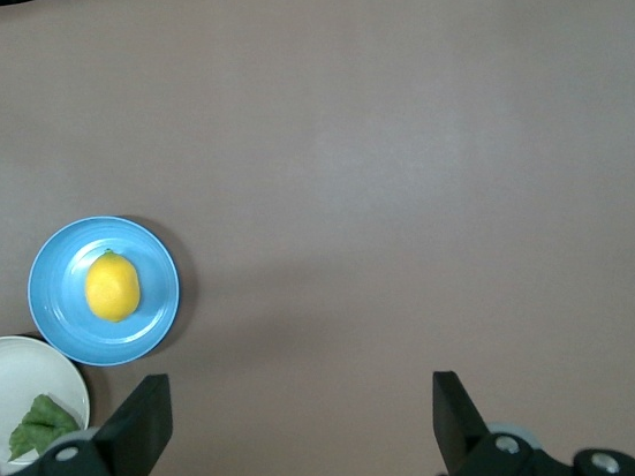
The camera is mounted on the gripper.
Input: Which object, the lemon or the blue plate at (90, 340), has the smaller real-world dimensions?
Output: The lemon.
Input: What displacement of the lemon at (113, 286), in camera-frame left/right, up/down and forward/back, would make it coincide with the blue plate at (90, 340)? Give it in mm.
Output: Left 58 mm / down 82 mm / forward 52 mm.
